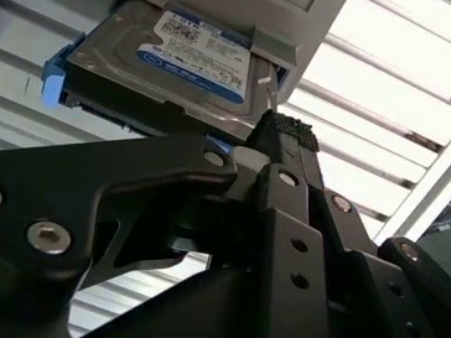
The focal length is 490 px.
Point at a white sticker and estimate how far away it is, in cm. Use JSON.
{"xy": [196, 52], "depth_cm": 27.9}
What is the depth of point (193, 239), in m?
0.110
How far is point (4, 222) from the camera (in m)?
0.071
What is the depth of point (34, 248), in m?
0.070
